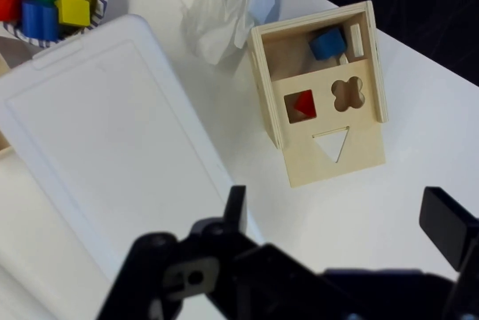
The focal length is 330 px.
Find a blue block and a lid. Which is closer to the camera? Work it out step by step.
Blue block: at (328, 44), depth ≈ 43.7 cm
Lid: at (324, 116), depth ≈ 39.5 cm
Comparison: 39.5 < 43.7
Closer to the camera: lid
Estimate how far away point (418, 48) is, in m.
1.377
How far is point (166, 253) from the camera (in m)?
0.102
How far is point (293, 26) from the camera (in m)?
0.357
